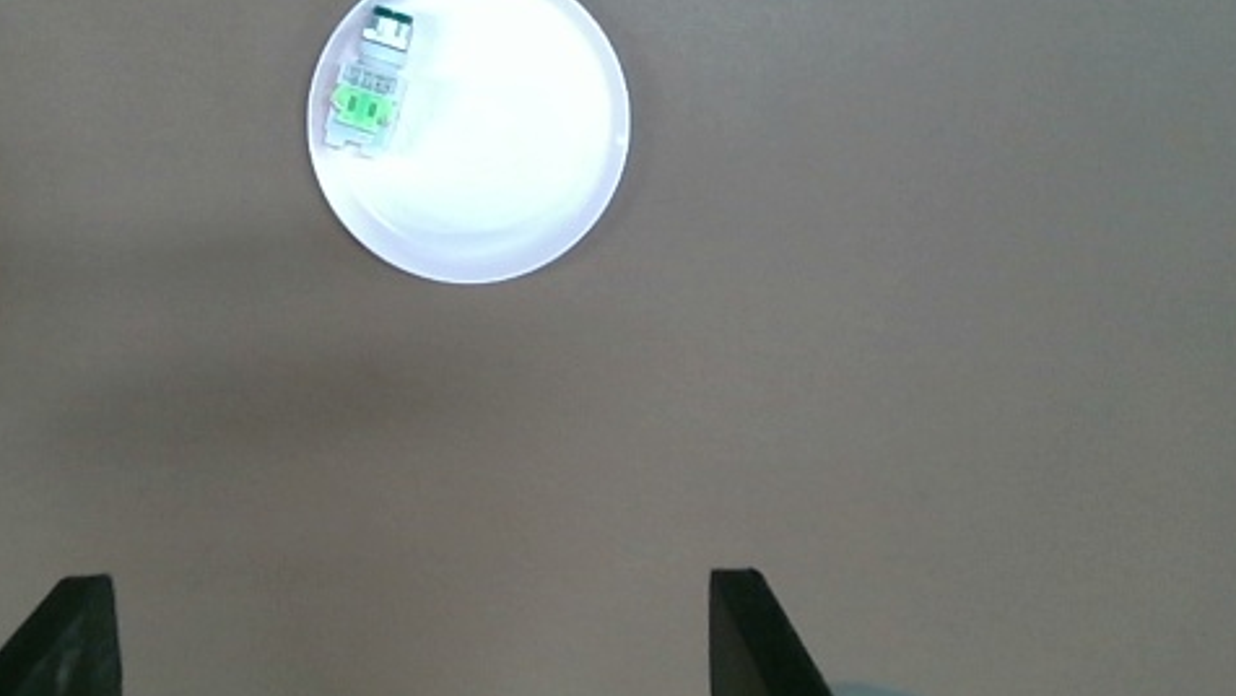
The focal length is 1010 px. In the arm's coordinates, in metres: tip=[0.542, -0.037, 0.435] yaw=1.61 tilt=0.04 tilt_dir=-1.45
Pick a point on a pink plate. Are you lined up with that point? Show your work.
Pink plate: pixel (538, 157)
Going straight down, the gripper lands at: (487, 237)
Error right in the image ≈ 0.031 m
Error up in the image ≈ 0.047 m
Image right, in the arm's axes = (cos(yaw), sin(yaw)) = (cos(1.61), sin(1.61)) = (-0.039, 0.999)
Image up, in the arm's axes = (-sin(yaw), cos(yaw)) = (-0.999, -0.039)
Move = error right × image right + error up × image up = 0.031 × (-0.039, 0.999) + 0.047 × (-0.999, -0.039) = (-0.048, 0.029) m
New position = tip + move = (0.542, -0.037) + (-0.048, 0.029) = (0.494, -0.008) m
Length of the move = √((-0.048)² + 0.029²) = 0.056 m
Lined up (within 0.02 m)? 0.056 ≥ 0.02, so no
